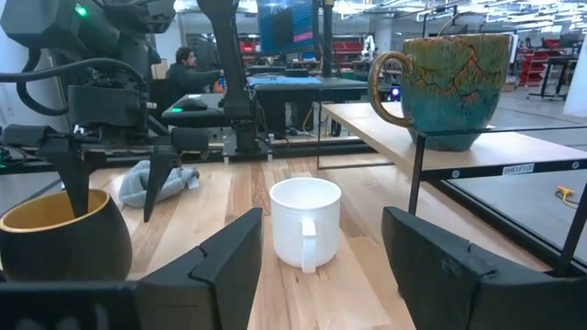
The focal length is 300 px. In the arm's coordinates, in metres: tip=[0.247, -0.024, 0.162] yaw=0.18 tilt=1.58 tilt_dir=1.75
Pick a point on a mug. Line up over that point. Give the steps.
Mug: at (304, 196)
Spot straight below the gripper: below the picture
Gap right in the picture ≈ 0.007 m
Gap up in the picture ≈ 0.264 m
Picture right, in the arm's axes = (cos(yaw), sin(yaw)) = (cos(0.18), sin(0.18)) = (0.984, 0.179)
Picture up, in the arm's axes = (-sin(yaw), cos(yaw)) = (-0.179, 0.984)
Move = gap right · picture right + gap up · picture up = 0.007 · (0.984, 0.179) + 0.264 · (-0.179, 0.984) = (-0.040, 0.261) m
Target = tip + move = (0.247, -0.024) + (-0.040, 0.261) = (0.207, 0.237) m
Distance to move = √((-0.040)² + 0.261²) = 0.264 m
Lined up before moving (within 0.02 m)? 0.264 ≥ 0.02, so no
